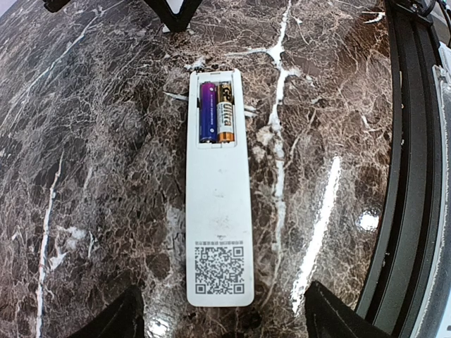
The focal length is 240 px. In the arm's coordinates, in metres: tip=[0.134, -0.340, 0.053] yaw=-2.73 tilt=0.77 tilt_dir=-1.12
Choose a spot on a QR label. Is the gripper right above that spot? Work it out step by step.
QR label: pixel (220, 264)
Going straight down, the gripper lands at: (226, 290)
Gap right in the image ~ -0.003 m
Gap up in the image ~ 0.013 m
Image right, in the arm's axes = (cos(yaw), sin(yaw)) = (cos(-2.73), sin(-2.73)) = (-0.916, -0.400)
Image up, in the arm's axes = (-sin(yaw), cos(yaw)) = (0.400, -0.916)
Move = gap right * image right + gap up * image up = -0.003 * (-0.916, -0.400) + 0.013 * (0.400, -0.916) = (0.008, -0.011) m
Target = tip + move = (0.134, -0.340) + (0.008, -0.011) = (0.142, -0.351) m
Length of the move = sqrt(0.008**2 + (-0.011)**2) = 0.014 m
Lined up (within 0.02 m)? 0.014 < 0.02, so yes
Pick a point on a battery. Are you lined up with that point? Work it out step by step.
Battery: pixel (226, 133)
Going straight down, the gripper lands at: (226, 290)
Gap right in the image ~ 0.001 m
Gap up in the image ~ 0.088 m
Image right, in the arm's axes = (cos(yaw), sin(yaw)) = (cos(-2.73), sin(-2.73)) = (-0.916, -0.400)
Image up, in the arm's axes = (-sin(yaw), cos(yaw)) = (0.400, -0.916)
Move = gap right * image right + gap up * image up = 0.001 * (-0.916, -0.400) + 0.088 * (0.400, -0.916) = (0.034, -0.081) m
Target = tip + move = (0.134, -0.340) + (0.034, -0.081) = (0.168, -0.421) m
Length of the move = sqrt(0.034**2 + (-0.081)**2) = 0.088 m
Lined up (within 0.02 m)? 0.088 >= 0.02, so no
